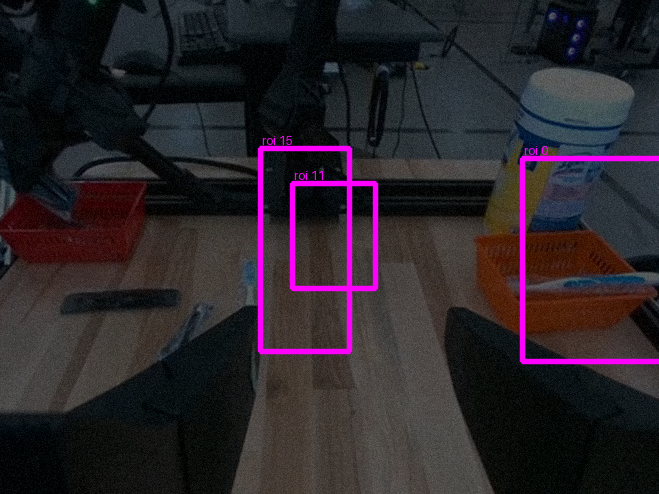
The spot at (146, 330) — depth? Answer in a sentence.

It's 0.458 metres away.

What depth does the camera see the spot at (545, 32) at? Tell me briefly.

Looks like 4.231 metres.

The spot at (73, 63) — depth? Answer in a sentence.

The camera is 0.370 metres from the spot at (73, 63).

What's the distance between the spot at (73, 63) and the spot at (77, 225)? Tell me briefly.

Roughly 0.270 metres.

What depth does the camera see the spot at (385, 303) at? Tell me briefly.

0.507 metres.

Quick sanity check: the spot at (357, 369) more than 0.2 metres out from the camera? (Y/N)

Y

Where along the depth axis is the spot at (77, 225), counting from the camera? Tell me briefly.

0.577 metres.

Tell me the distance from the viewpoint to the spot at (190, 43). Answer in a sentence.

Its depth is about 1.002 metres.

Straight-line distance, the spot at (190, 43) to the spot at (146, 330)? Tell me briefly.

Approximately 0.786 metres.

